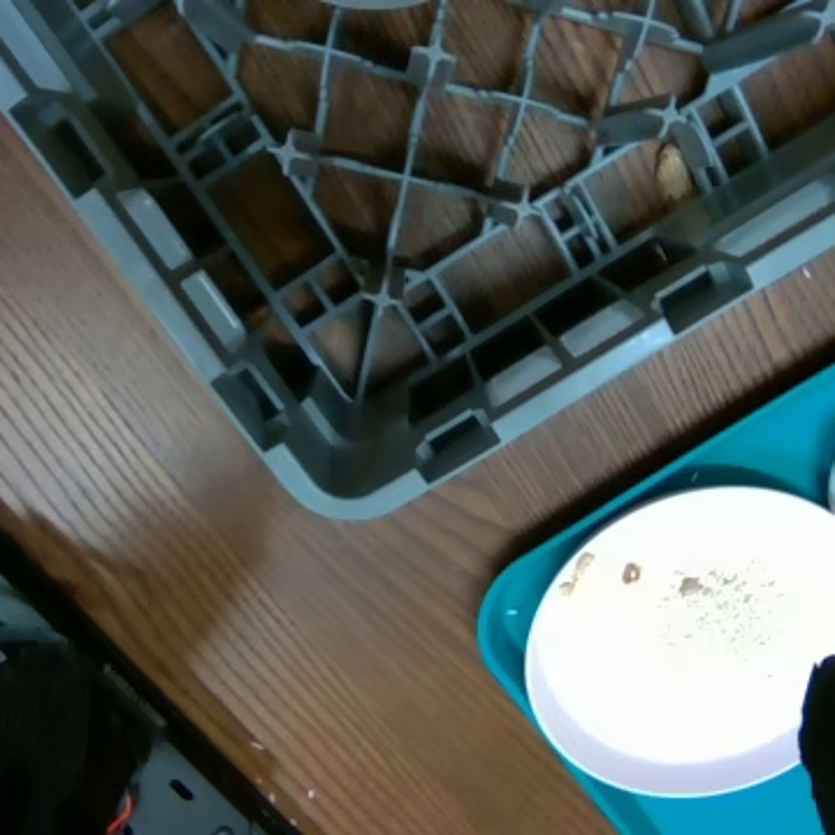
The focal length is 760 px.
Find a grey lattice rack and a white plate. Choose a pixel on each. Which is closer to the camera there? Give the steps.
Grey lattice rack: at (360, 439), depth ≈ 29.9 cm
White plate: at (669, 715), depth ≈ 41.0 cm
Comparison: 29.9 < 41.0
Closer to the camera: grey lattice rack
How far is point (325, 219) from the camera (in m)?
0.31
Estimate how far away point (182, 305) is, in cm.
23.8
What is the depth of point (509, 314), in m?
0.33
